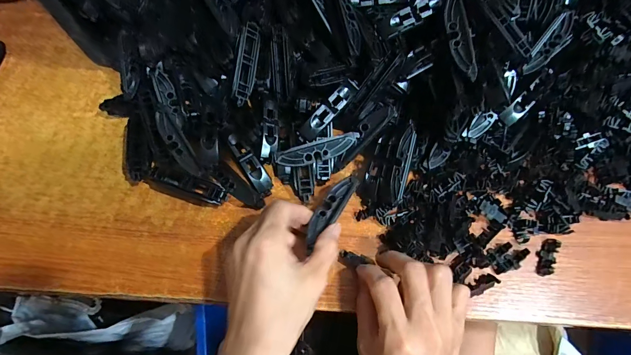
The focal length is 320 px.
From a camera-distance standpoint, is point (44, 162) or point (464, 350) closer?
point (44, 162)

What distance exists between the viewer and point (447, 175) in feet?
0.970

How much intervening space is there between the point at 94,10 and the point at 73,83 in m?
0.103

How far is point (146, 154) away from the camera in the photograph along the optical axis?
311 millimetres

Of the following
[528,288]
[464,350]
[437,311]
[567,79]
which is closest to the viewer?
[437,311]

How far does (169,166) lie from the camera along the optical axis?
1.006 ft

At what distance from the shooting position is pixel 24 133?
0.336 m

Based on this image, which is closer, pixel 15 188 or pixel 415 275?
pixel 415 275

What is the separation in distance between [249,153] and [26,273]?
0.733ft

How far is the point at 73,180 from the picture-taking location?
0.316m

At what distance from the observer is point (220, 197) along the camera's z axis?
0.291 metres

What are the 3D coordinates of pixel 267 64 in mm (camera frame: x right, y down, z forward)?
(-47, -109, 308)

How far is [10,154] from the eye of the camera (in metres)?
0.326

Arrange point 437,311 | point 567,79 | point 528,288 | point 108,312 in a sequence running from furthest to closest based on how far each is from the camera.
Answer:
point 108,312 > point 567,79 > point 528,288 > point 437,311

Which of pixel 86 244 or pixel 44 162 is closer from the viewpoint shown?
pixel 86 244

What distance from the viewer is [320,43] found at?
1.078ft

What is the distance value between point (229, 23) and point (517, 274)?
0.349m

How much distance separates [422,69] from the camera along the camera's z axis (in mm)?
313

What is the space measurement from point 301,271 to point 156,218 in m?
0.163

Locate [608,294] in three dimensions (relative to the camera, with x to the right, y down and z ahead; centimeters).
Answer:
(24.7, 9.8, 26.8)

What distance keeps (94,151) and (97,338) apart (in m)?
0.412

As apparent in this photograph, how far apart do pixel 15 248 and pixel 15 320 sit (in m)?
0.388

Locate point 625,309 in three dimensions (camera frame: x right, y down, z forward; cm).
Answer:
(25.6, 10.9, 26.4)
